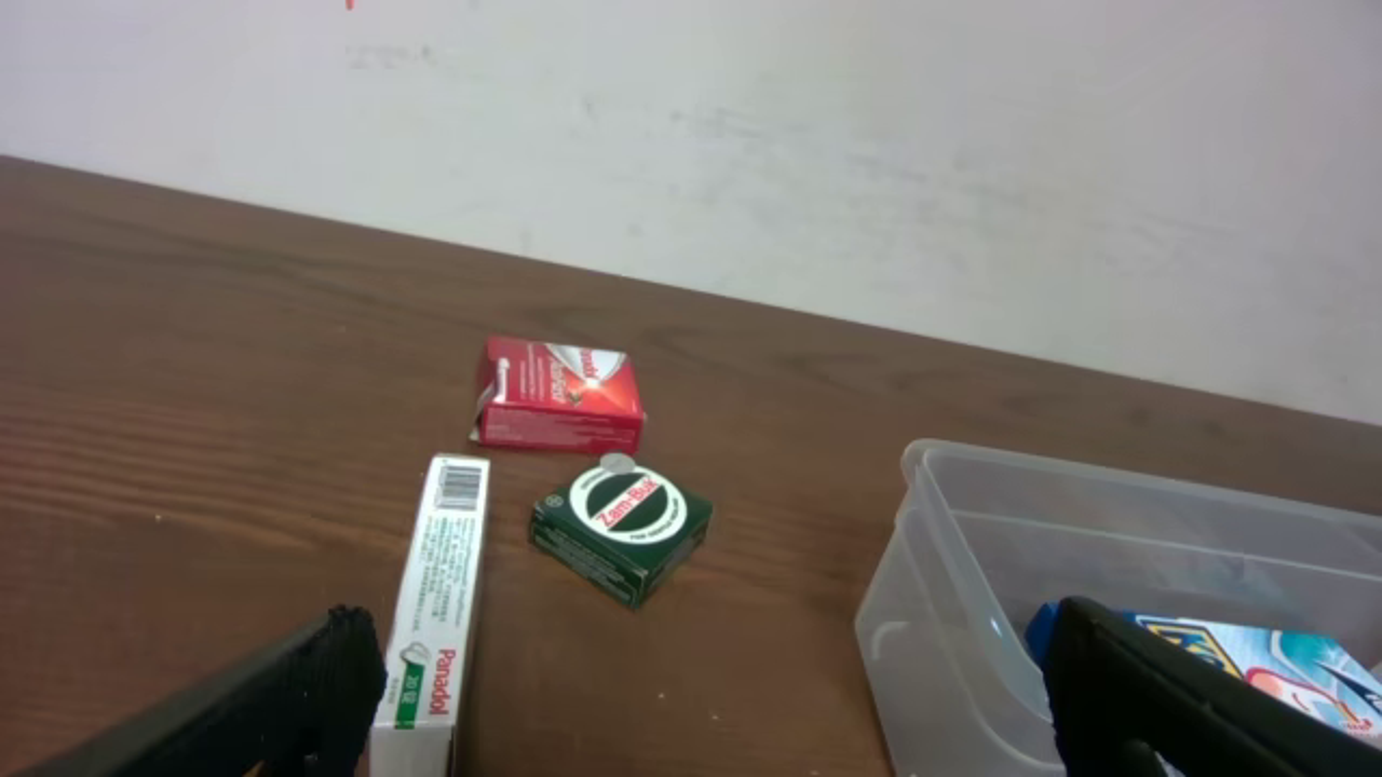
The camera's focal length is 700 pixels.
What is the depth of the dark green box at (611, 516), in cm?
32.9
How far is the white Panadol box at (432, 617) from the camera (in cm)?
22.4
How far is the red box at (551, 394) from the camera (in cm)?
37.8
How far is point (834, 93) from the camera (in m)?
0.541
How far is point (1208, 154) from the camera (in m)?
0.582
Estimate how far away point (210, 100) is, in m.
0.518
